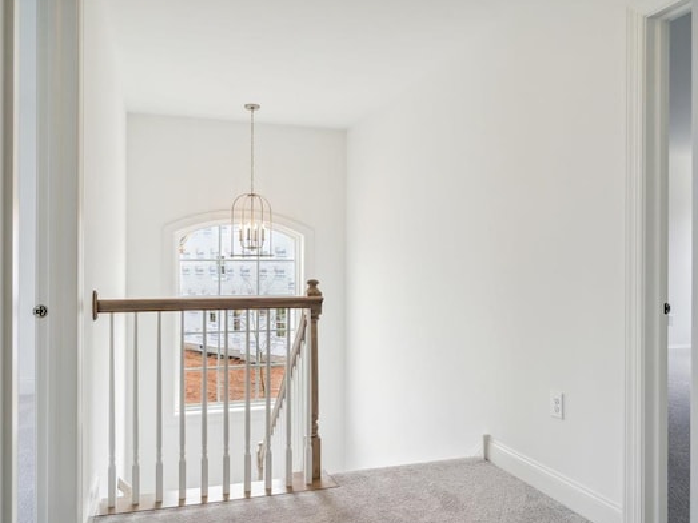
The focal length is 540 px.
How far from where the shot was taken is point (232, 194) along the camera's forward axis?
5.22 m

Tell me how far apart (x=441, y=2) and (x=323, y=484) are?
2498mm

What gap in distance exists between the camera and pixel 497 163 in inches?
121

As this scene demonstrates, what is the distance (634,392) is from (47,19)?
8.48ft

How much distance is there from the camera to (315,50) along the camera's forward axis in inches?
135

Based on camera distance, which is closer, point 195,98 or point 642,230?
point 642,230

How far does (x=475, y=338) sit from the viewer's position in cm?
325

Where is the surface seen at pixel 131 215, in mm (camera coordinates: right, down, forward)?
(-1973, -417, 4872)

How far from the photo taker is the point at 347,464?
5.34 m

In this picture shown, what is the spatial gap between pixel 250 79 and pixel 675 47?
272 cm

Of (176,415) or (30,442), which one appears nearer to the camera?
(30,442)

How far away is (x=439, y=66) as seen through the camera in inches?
146

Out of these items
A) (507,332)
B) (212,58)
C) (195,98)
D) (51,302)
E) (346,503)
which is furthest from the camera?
(195,98)

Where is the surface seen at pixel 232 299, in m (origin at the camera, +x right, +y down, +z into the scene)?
(-0.53, 0.18, 2.47)

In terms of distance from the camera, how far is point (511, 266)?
293cm

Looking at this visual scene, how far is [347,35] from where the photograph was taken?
3.21 m

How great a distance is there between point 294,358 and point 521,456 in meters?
1.43

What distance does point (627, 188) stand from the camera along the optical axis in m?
2.17

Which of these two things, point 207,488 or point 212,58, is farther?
point 212,58

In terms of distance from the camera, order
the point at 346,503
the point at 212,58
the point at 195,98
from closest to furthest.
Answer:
the point at 346,503 < the point at 212,58 < the point at 195,98

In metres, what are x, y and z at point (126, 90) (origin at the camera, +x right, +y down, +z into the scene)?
(-1.75, -1.35, 4.23)

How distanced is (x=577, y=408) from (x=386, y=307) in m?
2.27

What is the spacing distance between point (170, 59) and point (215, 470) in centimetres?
369
